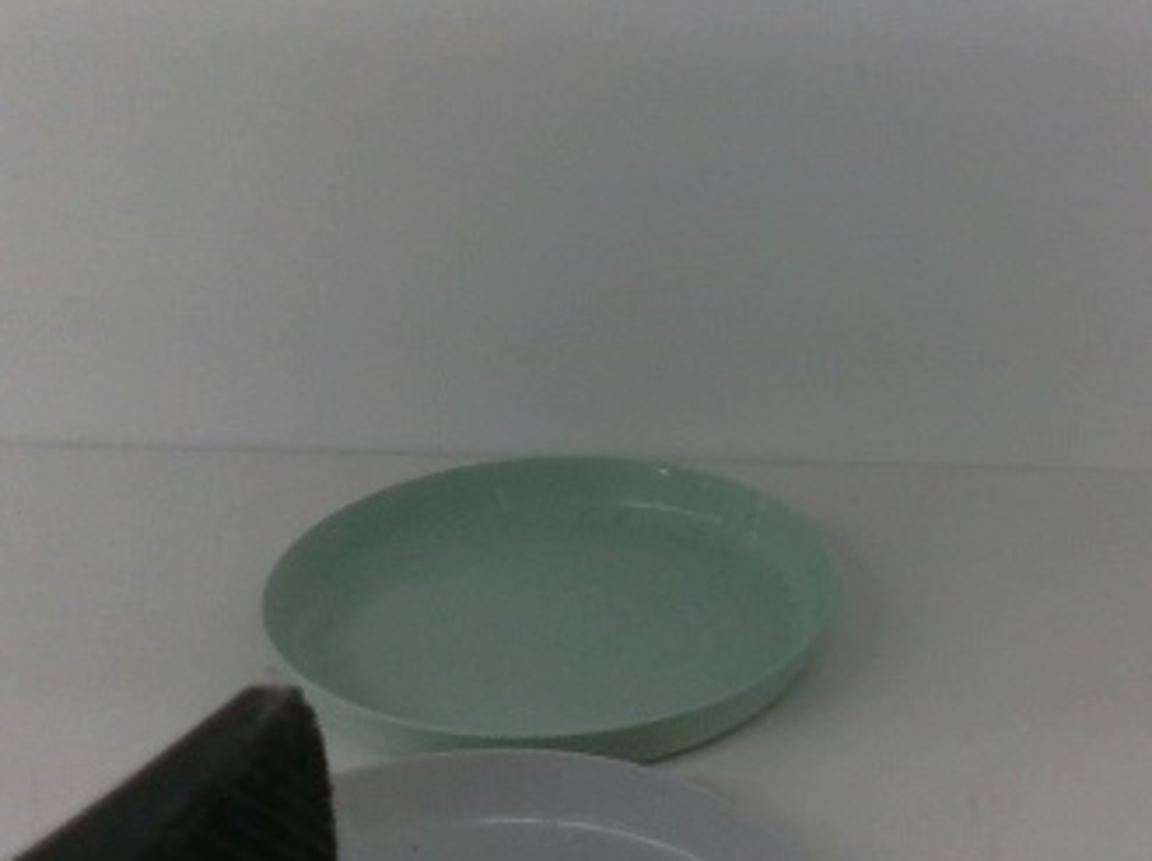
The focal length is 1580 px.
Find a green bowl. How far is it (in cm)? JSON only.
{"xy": [547, 607], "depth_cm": 54.3}
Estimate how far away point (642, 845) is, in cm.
42.3
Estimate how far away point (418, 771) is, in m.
0.44
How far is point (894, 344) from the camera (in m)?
0.65
